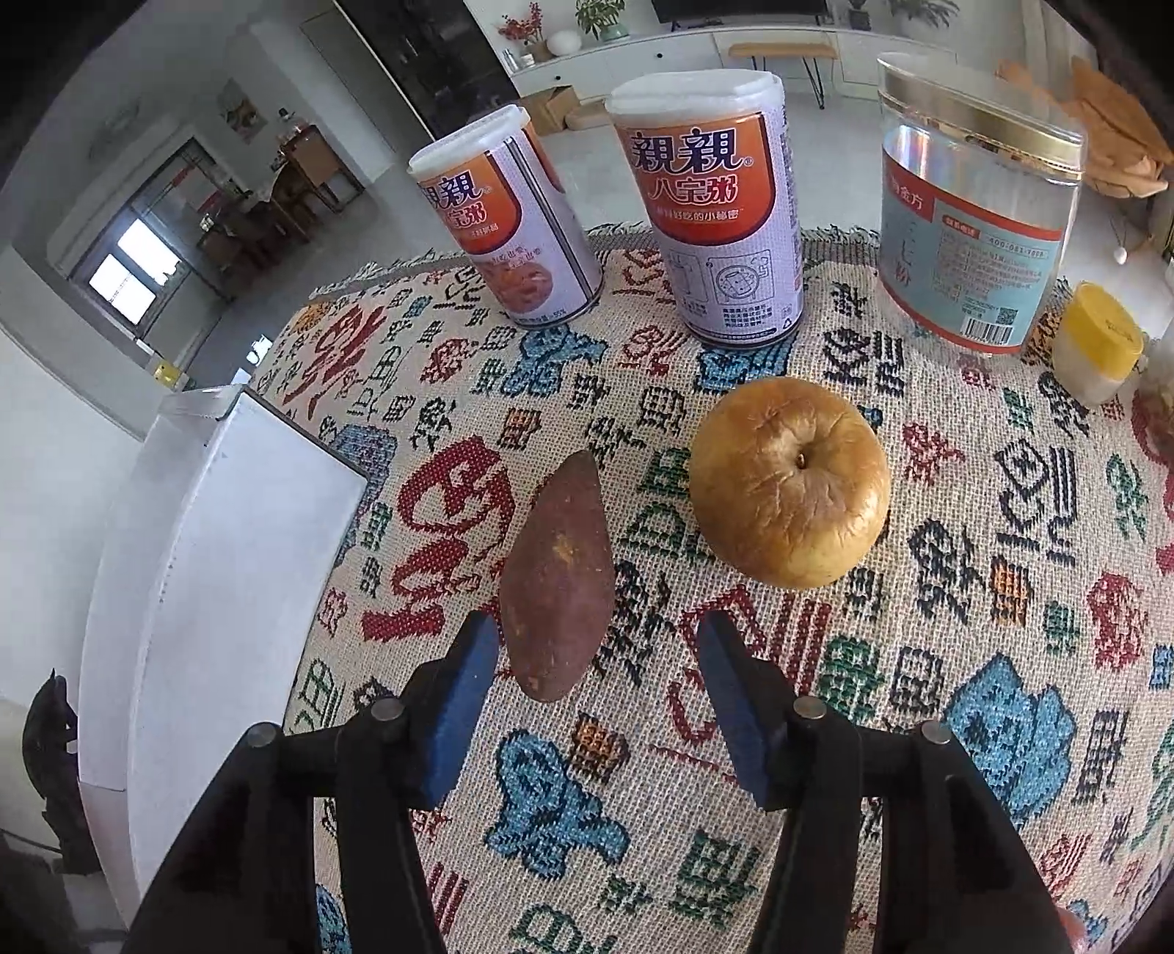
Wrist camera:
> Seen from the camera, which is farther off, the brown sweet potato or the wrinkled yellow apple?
I think the brown sweet potato.
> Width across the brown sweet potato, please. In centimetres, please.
Somewhere near 4.3cm.
